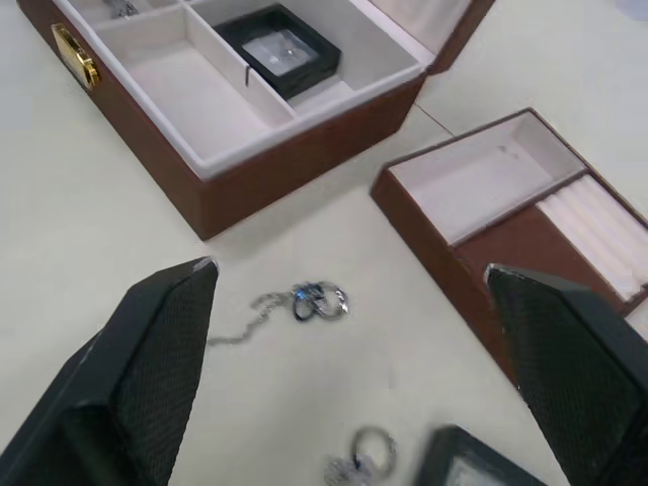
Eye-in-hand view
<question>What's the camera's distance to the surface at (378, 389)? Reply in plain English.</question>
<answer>Seen from the camera, the surface at (378, 389) lies at a depth of 19.6 centimetres.</answer>
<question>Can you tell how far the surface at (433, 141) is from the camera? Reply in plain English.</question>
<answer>From the lens, the surface at (433, 141) is about 30.9 centimetres away.</answer>
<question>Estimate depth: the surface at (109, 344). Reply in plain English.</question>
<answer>The surface at (109, 344) sits 6.2 centimetres from the camera.</answer>
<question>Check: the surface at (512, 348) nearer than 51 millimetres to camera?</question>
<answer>no</answer>
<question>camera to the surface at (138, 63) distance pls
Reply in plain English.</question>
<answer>In camera coordinates, the surface at (138, 63) has a depth of 28.0 centimetres.</answer>
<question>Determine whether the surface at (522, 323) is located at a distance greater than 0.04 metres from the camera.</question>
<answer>yes</answer>
